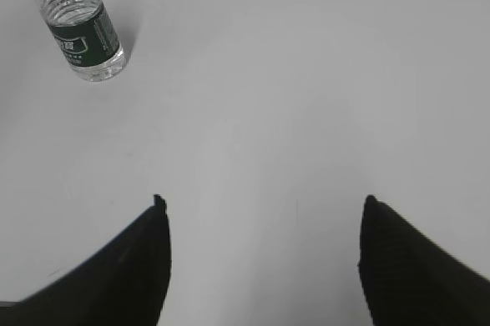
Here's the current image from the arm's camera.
The bottle at (x=84, y=33) is at a depth of 40.5 cm.
I need to move sideways to line up with the bottle at (x=84, y=33), and the move is 17.1 cm to the left.
Relative to where the jaws point in the wrist view, the bottle at (x=84, y=33) is 0.5 cm up.
